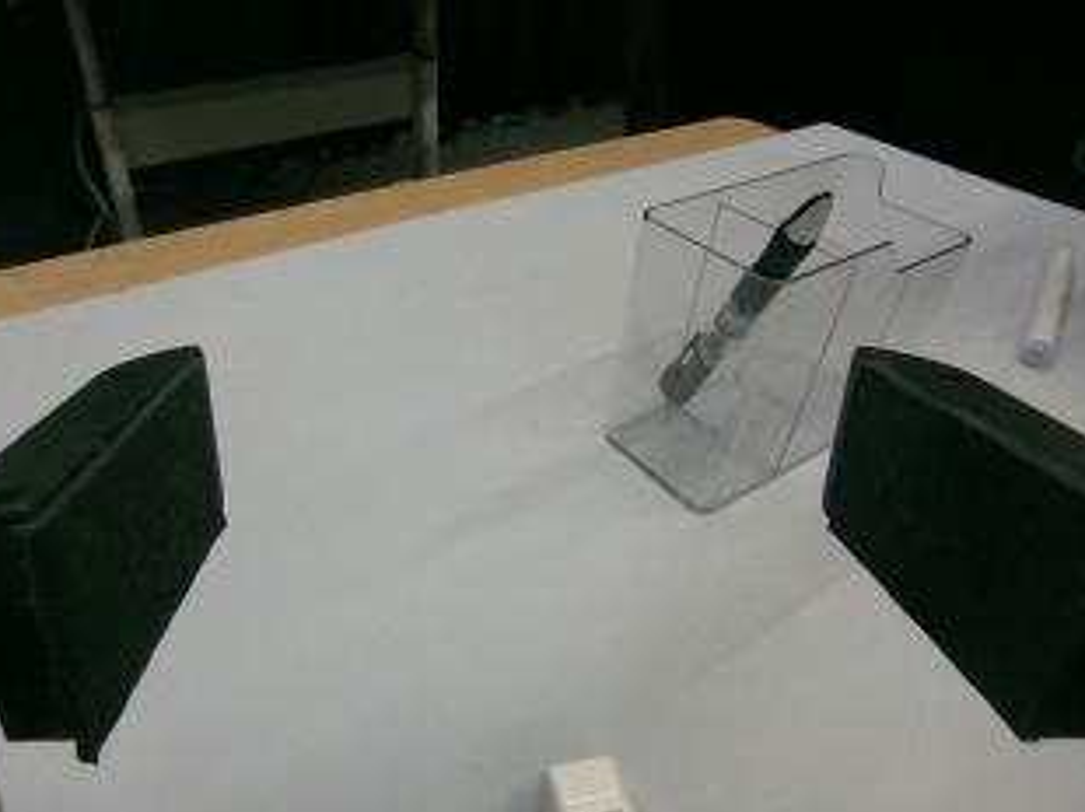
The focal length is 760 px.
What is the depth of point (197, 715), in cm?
22.6
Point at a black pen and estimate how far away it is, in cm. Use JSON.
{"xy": [796, 236], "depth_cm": 21.4}
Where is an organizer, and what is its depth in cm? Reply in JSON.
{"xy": [712, 446], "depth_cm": 27.6}
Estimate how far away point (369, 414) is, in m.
0.34
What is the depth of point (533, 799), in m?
0.21
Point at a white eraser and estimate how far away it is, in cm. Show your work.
Location: (586, 796)
Opposite edges: (544, 798), (628, 798)
Size in pixels = 628 - 544 = 84 px
Actual size ~ 2.1 cm
Depth = focal length * actual size / size in pixels = 760 * 2.1 / 84 = 19.0 cm
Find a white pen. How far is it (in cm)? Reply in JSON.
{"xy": [1044, 327], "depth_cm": 38.8}
